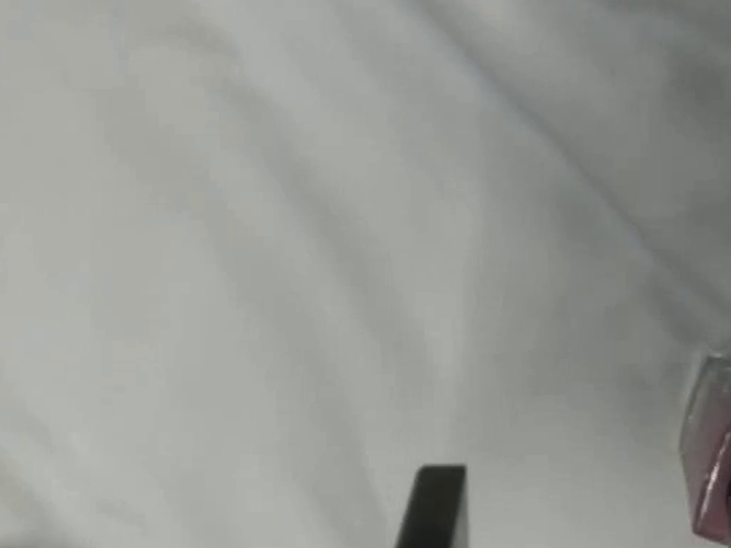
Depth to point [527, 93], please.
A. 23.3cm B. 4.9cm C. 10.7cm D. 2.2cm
A. 23.3cm
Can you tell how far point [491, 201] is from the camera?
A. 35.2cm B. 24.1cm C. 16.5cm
B. 24.1cm
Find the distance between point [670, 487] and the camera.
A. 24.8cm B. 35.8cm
A. 24.8cm
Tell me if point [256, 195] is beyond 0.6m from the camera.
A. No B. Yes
A. No
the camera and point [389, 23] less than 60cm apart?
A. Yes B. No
A. Yes
